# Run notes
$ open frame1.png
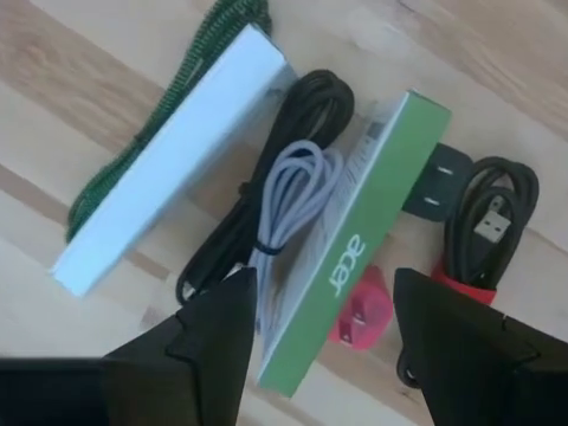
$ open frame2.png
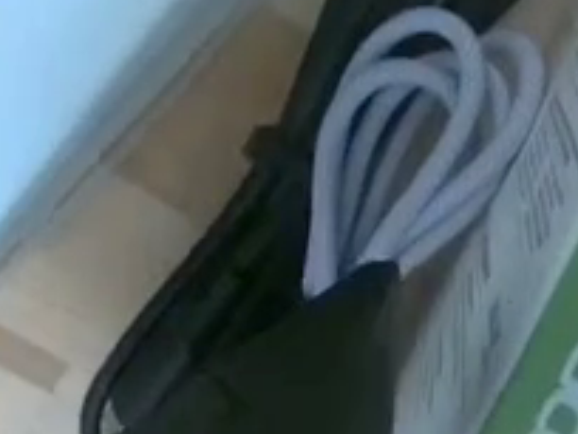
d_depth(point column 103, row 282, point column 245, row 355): 4.8 inches
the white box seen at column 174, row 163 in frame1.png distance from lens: 5.1 inches
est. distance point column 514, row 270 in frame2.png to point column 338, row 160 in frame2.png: 1.9 inches
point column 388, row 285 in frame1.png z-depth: 8.5 inches
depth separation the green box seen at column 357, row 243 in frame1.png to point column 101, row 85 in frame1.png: 3.3 inches
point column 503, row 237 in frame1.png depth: 7.2 inches
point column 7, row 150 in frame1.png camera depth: 8.9 inches
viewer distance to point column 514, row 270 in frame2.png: 4.3 inches
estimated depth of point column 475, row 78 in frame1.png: 7.4 inches
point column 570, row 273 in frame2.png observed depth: 3.6 inches
